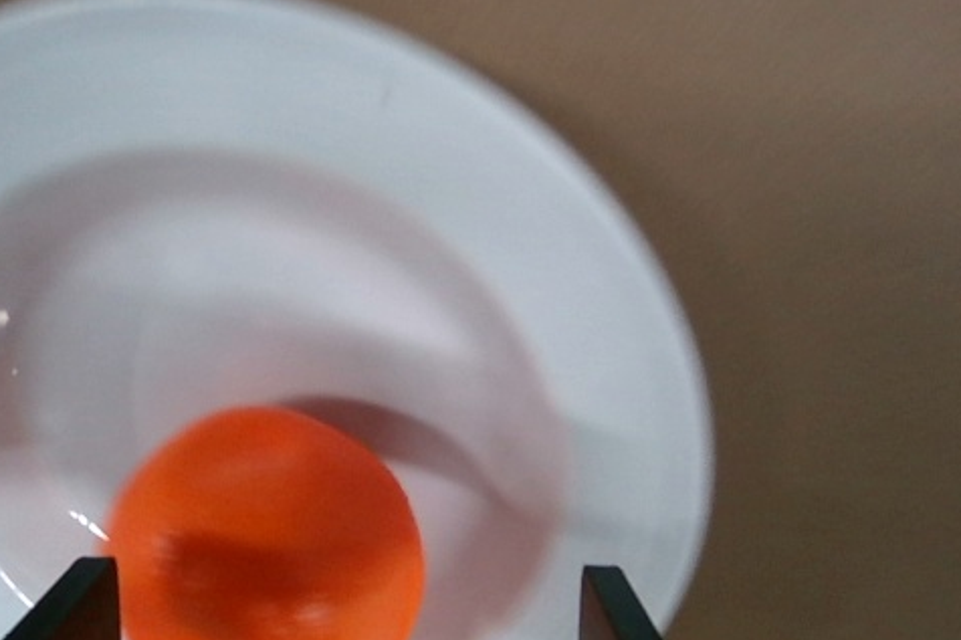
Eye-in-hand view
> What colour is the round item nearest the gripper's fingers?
It is bright orange.
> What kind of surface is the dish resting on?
A plain brown surface
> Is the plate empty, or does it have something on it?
The plate has a single round object on it.
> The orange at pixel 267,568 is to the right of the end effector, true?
No
